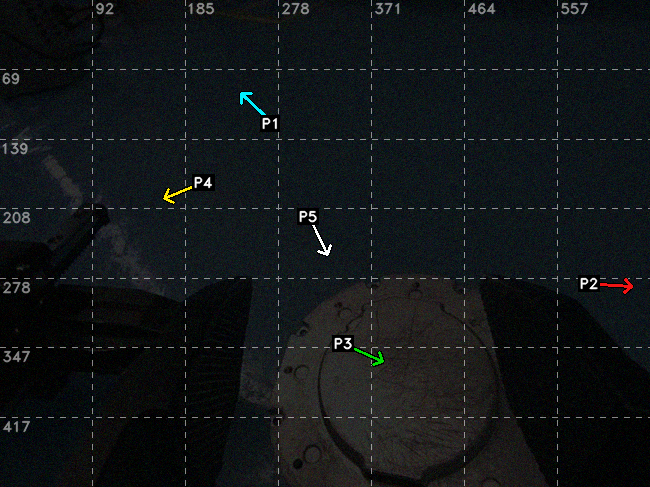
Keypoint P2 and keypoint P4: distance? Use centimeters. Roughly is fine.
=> About 31 centimetres.
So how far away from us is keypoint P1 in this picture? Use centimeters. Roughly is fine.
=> About 45 centimetres.
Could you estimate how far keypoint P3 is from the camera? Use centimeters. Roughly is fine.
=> About 13 centimetres.
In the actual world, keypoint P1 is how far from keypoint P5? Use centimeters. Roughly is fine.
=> About 29 centimetres.
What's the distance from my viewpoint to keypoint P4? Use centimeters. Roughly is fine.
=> About 32 centimetres.
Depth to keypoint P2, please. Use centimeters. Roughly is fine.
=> About 20 centimetres.
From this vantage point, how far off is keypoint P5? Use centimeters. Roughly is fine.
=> About 25 centimetres.
